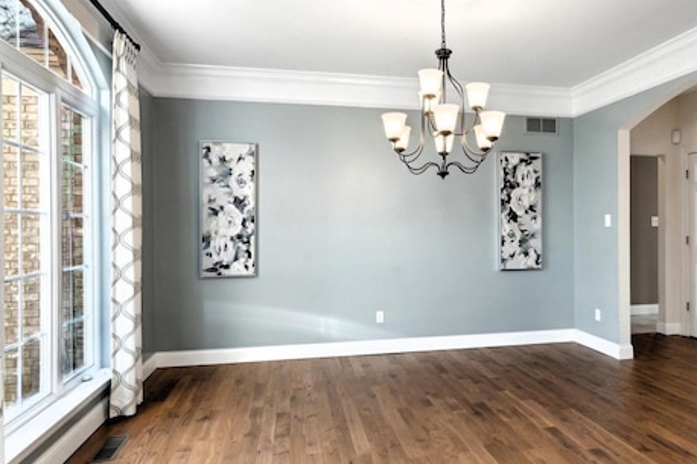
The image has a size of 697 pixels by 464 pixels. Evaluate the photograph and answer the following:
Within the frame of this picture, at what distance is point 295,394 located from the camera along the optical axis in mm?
3771

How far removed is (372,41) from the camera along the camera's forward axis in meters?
3.74

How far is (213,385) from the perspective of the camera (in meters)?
4.05

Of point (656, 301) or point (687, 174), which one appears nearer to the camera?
point (687, 174)

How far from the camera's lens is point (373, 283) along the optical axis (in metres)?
4.83

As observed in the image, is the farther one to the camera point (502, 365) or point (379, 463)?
point (502, 365)

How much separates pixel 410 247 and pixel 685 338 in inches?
135

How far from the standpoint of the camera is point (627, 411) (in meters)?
3.14

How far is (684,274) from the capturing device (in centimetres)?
515

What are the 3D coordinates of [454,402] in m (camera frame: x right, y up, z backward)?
(0.80, -1.27, -3.47)

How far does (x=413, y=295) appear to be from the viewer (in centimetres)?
488

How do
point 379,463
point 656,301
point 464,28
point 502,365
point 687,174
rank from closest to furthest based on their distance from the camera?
point 379,463, point 464,28, point 502,365, point 687,174, point 656,301

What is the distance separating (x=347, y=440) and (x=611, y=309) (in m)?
3.10

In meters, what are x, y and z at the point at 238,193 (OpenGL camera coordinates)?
(-1.04, 0.37, -4.64)

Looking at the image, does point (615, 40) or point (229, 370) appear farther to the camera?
point (229, 370)

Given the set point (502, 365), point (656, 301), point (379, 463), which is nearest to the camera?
point (379, 463)

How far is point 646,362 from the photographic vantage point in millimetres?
4214

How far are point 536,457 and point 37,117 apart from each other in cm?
343

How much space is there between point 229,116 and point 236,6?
61.0 inches

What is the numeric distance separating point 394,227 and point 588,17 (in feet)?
8.45

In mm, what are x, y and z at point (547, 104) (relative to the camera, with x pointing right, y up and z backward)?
(2214, 1422, -4971)

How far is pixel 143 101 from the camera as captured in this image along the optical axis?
4277 millimetres

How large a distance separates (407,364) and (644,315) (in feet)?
14.4
